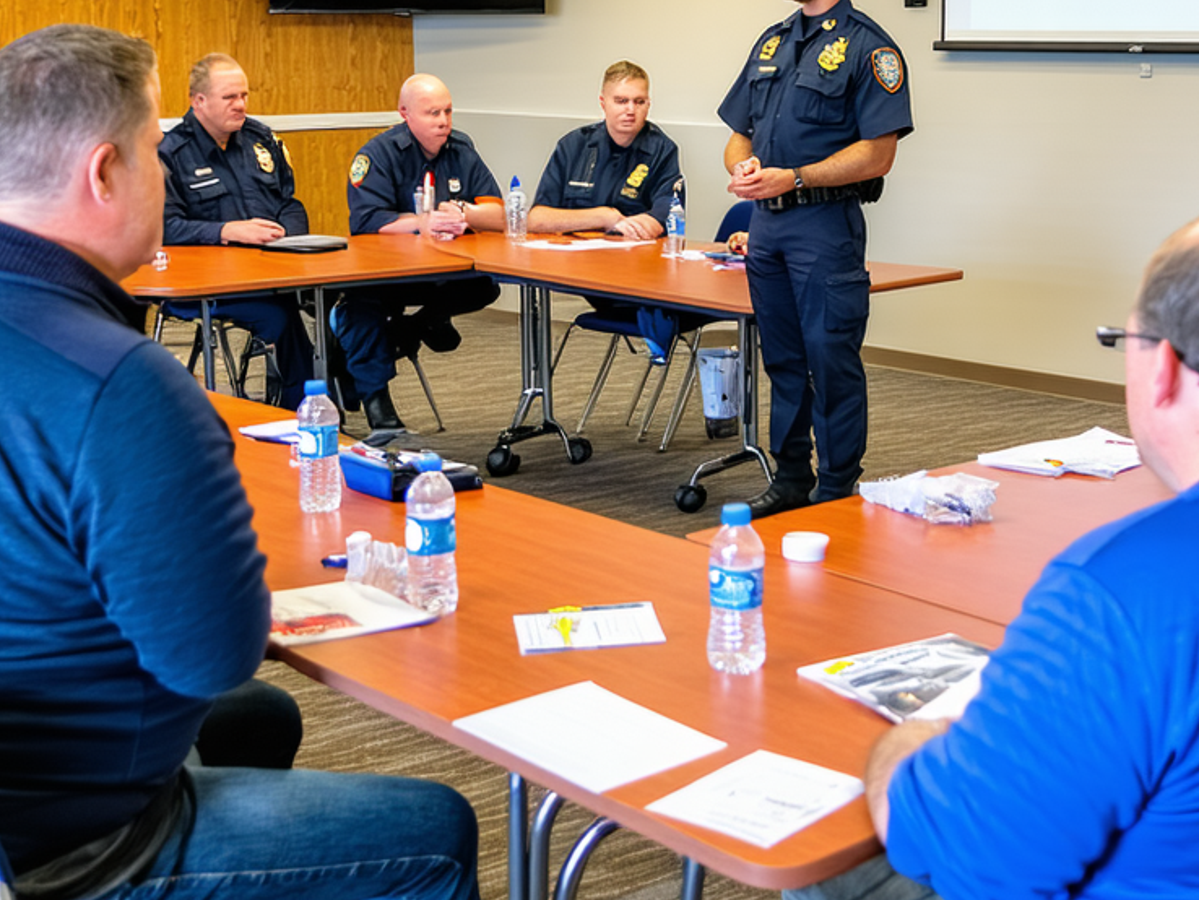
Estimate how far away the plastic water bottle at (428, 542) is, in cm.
228.9
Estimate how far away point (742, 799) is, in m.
1.66
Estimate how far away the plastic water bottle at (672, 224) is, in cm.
598.0
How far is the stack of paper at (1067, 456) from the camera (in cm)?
305.1
